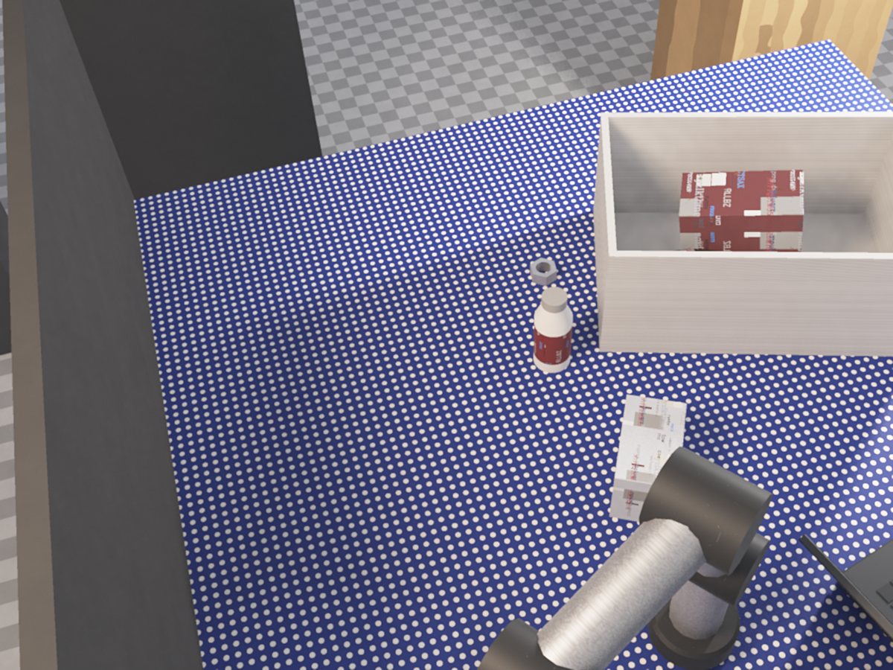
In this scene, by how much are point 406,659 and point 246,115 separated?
4.915ft

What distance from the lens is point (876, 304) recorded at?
118.9 centimetres

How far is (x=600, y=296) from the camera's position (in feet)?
4.23

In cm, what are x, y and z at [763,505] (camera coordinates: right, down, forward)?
(22.3, 12.0, 72.2)

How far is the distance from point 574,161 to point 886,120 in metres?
0.43

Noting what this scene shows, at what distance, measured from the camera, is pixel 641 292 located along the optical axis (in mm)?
1199

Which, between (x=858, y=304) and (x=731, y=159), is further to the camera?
(x=731, y=159)

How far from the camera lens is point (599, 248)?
1.32m

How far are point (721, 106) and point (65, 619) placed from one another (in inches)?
50.93

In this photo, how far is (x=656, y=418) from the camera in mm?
1118

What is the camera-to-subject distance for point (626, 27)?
3.09 metres

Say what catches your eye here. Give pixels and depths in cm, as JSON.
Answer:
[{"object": "bottle", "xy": [553, 331], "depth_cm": 120.8}, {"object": "box", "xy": [644, 450], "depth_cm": 109.2}]

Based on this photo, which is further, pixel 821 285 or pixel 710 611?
pixel 821 285

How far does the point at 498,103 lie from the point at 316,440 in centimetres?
186.3

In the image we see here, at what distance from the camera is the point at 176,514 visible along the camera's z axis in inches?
44.75

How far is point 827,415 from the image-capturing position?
1205mm

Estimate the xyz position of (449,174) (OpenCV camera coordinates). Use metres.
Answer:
(0.004, -0.238, 1.518)

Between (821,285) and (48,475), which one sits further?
(821,285)
